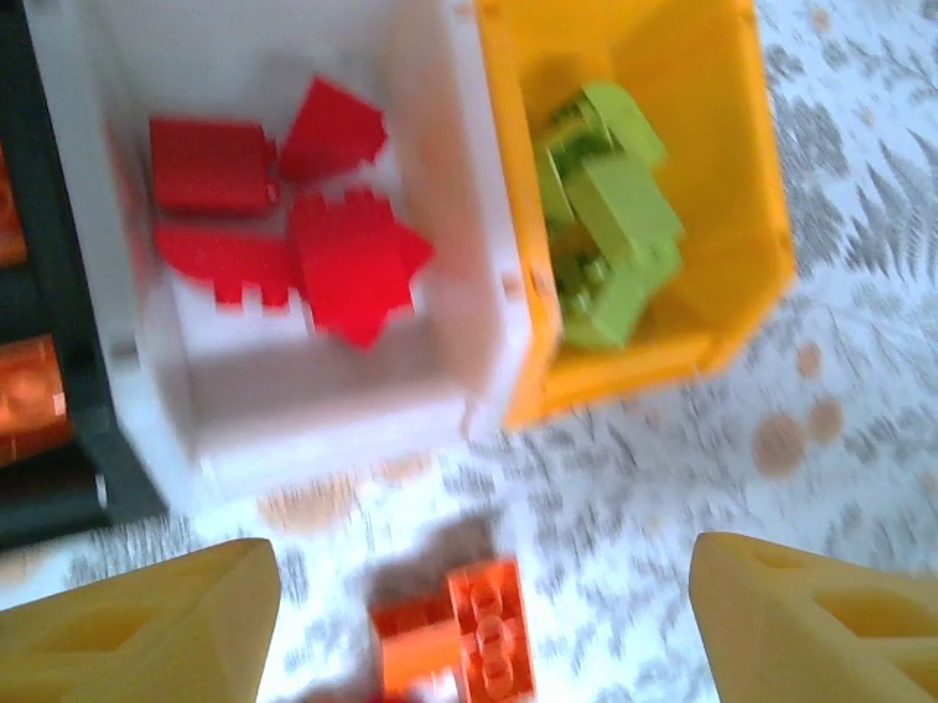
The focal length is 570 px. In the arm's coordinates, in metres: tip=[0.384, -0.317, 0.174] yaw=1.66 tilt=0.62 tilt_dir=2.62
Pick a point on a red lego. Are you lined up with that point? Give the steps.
Red lego: at (213, 167)
Going straight down, the gripper lands at: (356, 461)
Error right in the image ≈ -0.050 m
Error up in the image ≈ 0.107 m
Image right, in the arm's axes = (cos(yaw), sin(yaw)) = (cos(1.66), sin(1.66)) = (-0.089, 0.996)
Image up, in the arm's axes = (-sin(yaw), cos(yaw)) = (-0.996, -0.089)
Move = error right × image right + error up × image up = -0.050 × (-0.089, 0.996) + 0.107 × (-0.996, -0.089) = (-0.102, -0.059) m
Target = tip + move = (0.384, -0.317) + (-0.102, -0.059) = (0.282, -0.376) m
Length of the move = √((-0.102)² + (-0.059)²) = 0.118 m
Lined up (within 0.02 m)? 0.118 ≥ 0.02, so no
